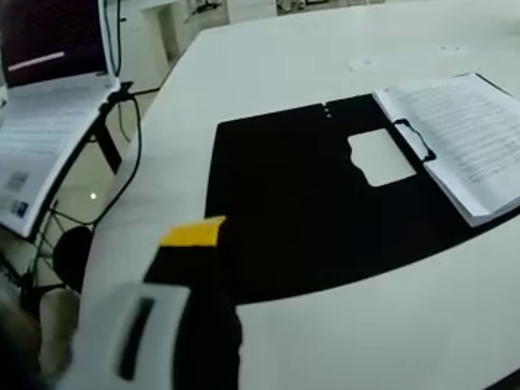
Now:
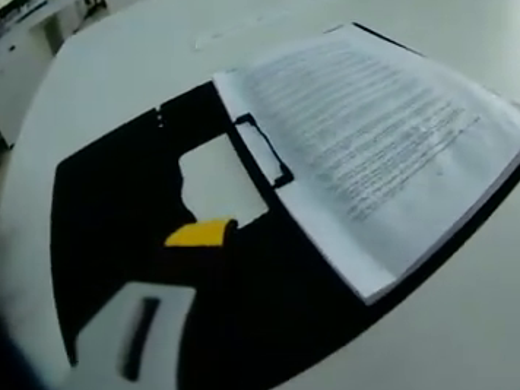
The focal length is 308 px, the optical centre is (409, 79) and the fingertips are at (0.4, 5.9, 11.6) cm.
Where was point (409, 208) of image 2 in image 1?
[505, 180]
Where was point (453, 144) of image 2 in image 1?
out of view
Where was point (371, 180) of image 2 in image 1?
[485, 164]
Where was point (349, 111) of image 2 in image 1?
[475, 127]
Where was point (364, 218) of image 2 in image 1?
[479, 181]
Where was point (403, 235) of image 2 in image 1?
[499, 193]
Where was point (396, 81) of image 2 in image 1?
[504, 115]
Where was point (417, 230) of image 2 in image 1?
[507, 191]
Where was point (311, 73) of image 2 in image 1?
[448, 102]
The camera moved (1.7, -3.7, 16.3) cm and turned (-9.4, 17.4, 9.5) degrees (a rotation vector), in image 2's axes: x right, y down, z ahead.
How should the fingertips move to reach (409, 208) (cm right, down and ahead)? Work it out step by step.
Match in image 1: (505, 180)
Lens distortion: small
Corrected for the turn = (505, 180) rotated by (9.4, -17.4, -9.5) degrees = (417, 115)
Disparity in y = 115 − 208 = -93 px
Pixels from centre = 115 − 79 = 36 px
Depth = (focal length × move down − pixels from centre × move ahead) / disparity = (308 × (-3.7) − 36 × 16.3) / (-93) = (-1139.6 − 586.8) / (-93) = -1726.4 / (-93) = 18.6 cm
Right of the camera ≈ 0.0 cm
Down from the camera ≈ 8.3 cm
Offset = (right, down, depth) − fingertips = (0.0, 8.3, 18.6) − (0.4, 5.9, 11.6) = (-0.4, 2.4, 7.0) cm
Between the fingers? no
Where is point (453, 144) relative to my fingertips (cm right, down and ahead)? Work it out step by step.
Match in image 1: out of view, so can't triangulate
Estimated depth ≈ 23.8 cm
Right of the camera = (x − centre x) × depth / focal length = (453 − 409) × 23.8 / 308 = 3.4 cm
Down from the camera = (y − centre y) × depth / focal length = (144 − 79) × 23.8 / 308 = 5.0 cm
Offset = (right, down, depth) − fingertips = (3.4, 5.0, 23.8) − (0.4, 5.9, 11.6) = (3.0, -0.9, 12.2) cm
Between the fingers? no
